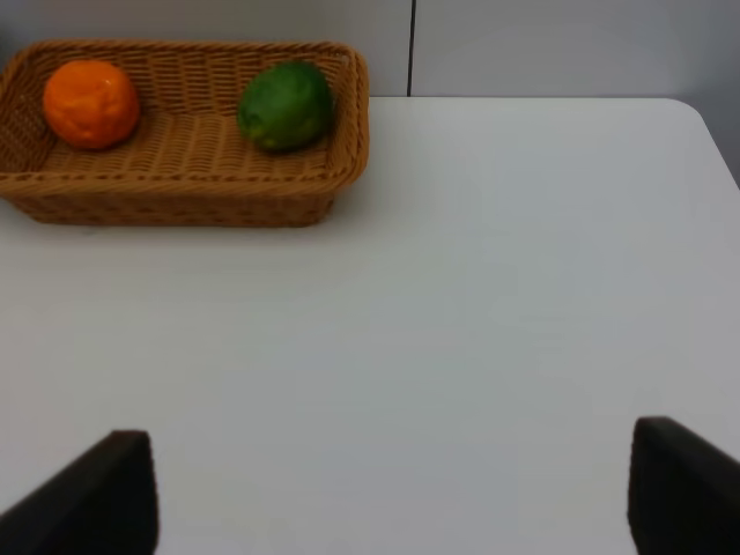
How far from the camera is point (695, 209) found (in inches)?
23.55

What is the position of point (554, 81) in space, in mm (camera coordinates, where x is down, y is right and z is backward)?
(-204, 190, -713)

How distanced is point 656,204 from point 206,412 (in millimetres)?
413

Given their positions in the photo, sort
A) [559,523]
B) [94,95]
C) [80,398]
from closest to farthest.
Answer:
1. [559,523]
2. [80,398]
3. [94,95]

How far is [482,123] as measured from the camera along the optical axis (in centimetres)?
69.3

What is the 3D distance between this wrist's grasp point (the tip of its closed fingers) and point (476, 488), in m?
0.312

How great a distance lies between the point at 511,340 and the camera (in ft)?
1.616

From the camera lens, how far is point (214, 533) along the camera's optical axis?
0.392m

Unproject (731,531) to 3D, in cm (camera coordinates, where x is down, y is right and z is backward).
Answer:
(3.3, 4.9, -9.4)

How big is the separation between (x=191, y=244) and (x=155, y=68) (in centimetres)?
19.3

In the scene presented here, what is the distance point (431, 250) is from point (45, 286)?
297 mm

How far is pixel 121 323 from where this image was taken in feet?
1.648

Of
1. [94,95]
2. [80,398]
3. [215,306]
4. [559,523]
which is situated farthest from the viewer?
[94,95]

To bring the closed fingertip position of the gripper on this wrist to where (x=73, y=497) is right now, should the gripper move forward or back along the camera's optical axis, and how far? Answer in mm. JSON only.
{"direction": "back", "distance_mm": 22}

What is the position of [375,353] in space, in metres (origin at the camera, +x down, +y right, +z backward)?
(0.049, 0.006, -0.483)

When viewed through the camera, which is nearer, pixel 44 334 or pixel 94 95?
pixel 44 334

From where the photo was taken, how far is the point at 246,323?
0.502m

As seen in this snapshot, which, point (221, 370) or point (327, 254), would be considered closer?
point (221, 370)

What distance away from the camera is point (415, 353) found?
48.4cm

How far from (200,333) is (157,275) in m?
0.072

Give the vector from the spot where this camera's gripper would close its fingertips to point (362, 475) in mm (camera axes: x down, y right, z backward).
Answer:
(85, -7, -298)

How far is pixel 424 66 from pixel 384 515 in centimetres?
46.3

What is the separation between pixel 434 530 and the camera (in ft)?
1.293

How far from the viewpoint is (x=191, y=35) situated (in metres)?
0.672

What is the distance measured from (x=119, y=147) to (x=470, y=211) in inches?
12.63

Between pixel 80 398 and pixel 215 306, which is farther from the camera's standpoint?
pixel 215 306

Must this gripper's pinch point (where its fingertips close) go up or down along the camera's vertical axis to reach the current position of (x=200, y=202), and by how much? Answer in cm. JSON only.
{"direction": "up", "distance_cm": 9.1}
